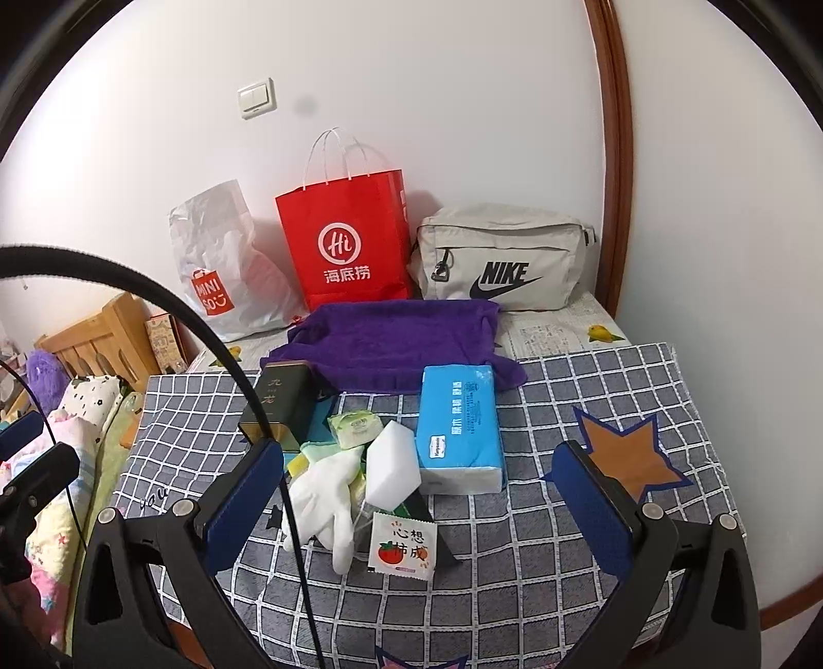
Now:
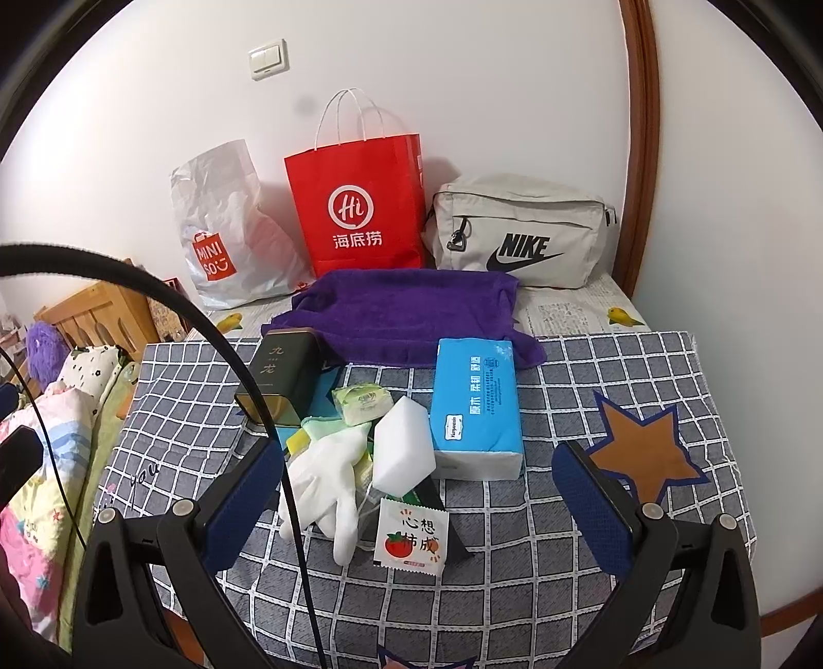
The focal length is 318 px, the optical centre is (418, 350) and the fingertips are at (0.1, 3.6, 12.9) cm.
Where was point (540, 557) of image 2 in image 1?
[522, 561]
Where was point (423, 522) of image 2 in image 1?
[412, 533]
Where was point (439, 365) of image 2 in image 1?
[424, 391]
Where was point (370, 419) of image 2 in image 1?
[362, 442]
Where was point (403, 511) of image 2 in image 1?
[393, 523]
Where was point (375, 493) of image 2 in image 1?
[368, 508]
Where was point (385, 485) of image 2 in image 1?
[377, 499]
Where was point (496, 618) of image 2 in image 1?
[484, 618]
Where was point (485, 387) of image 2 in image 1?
[465, 409]
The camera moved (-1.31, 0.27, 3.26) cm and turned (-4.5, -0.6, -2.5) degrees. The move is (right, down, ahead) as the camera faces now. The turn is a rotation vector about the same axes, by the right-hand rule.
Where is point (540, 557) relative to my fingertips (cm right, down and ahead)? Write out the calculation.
In image 1: (522, 561)
Lens distortion: too large to triangulate
Estimated depth ≈ 21.3 cm
Right of the camera ≈ 10.4 cm
Down from the camera ≈ 17.5 cm
From the fingertips = (right, down, depth) - fingertips = (10.4, 17.5, 21.3) - (0.1, 3.6, 12.9) = (10.3, 13.9, 8.4) cm
Between the fingers? no
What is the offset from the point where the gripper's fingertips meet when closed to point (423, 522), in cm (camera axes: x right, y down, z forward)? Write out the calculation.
In image 1: (412, 533)
Lens distortion: too large to triangulate
Estimated depth ≈ 23.8 cm
Right of the camera ≈ 0.4 cm
Down from the camera ≈ 14.4 cm
From the fingertips = (right, down, depth) - fingertips = (0.4, 14.4, 23.8) - (0.1, 3.6, 12.9) = (0.3, 10.8, 10.9) cm
Between the fingers? no
